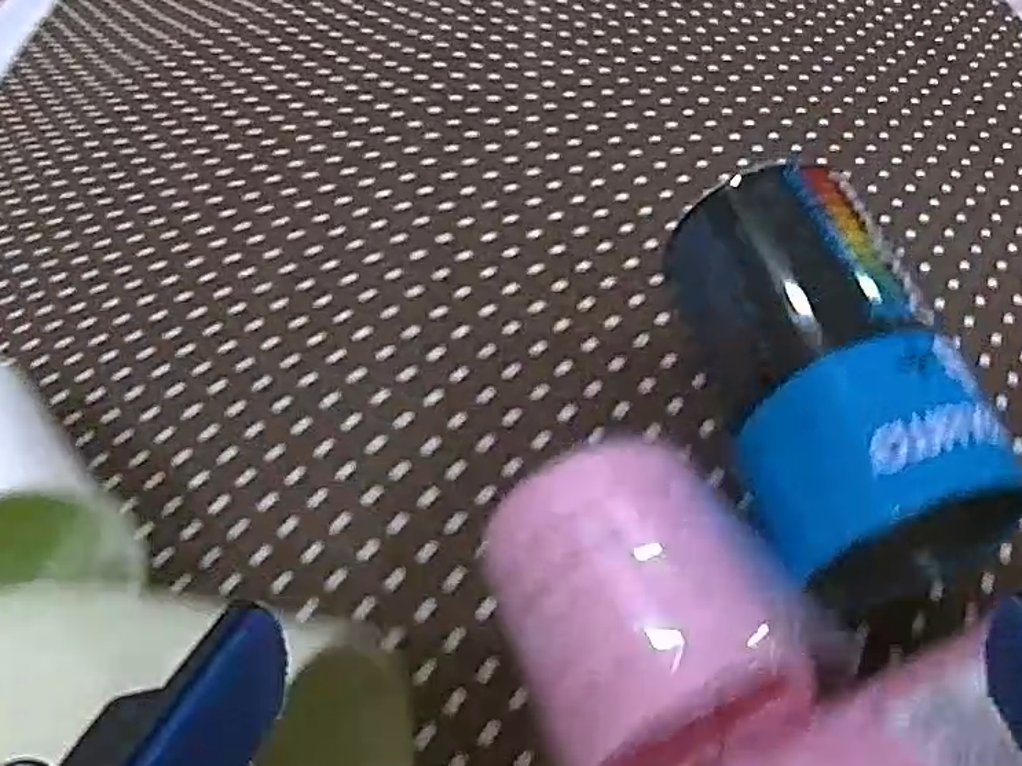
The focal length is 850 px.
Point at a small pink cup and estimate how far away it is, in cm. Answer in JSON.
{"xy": [660, 637], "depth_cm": 14.8}
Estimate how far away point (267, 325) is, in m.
0.262
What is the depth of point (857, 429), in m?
0.173
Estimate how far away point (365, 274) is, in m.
0.275
